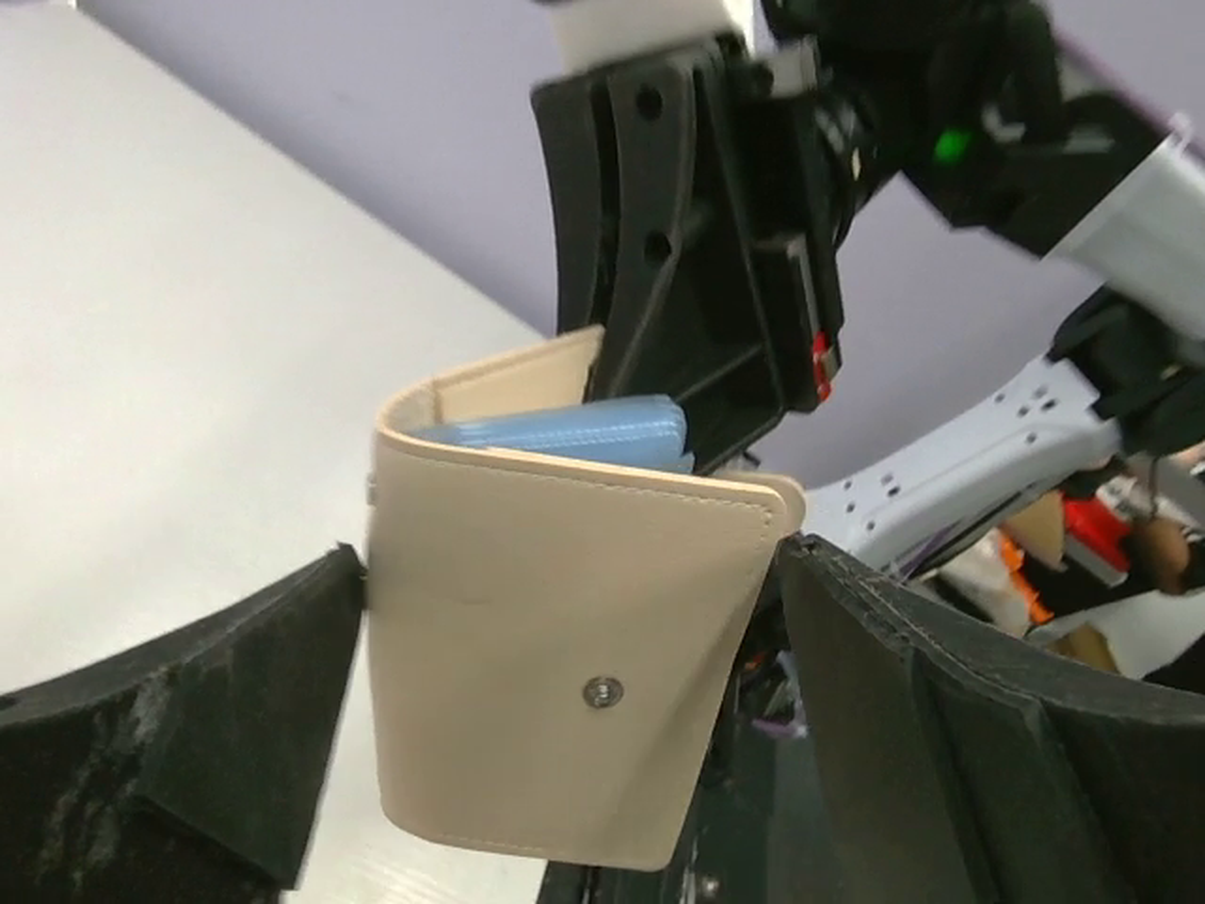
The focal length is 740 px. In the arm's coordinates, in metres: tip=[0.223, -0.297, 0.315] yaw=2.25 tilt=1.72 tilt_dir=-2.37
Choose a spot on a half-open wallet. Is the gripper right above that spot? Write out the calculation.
Half-open wallet: at (565, 641)
Spot straight below the gripper: below the image
Error right in the image ≈ 0.002 m
Error up in the image ≈ -0.017 m, after correcting for the viewing angle (in raw pixels, the point is above the landing spot)
Image right, in the arm's axes = (cos(yaw), sin(yaw)) = (cos(2.25), sin(2.25)) = (-0.628, 0.778)
Image up, in the arm's axes = (-sin(yaw), cos(yaw)) = (-0.778, -0.628)
Move = error right × image right + error up × image up = 0.002 × (-0.628, 0.778) + (-0.017) × (-0.778, -0.628) = (0.012, 0.012) m
Goal = tip + move = (0.223, -0.297) + (0.012, 0.012) = (0.235, -0.285) m
Distance to move = √(0.012² + 0.012²) = 0.017 m
Lined up (within 0.02 m)? 0.017 < 0.02, so yes
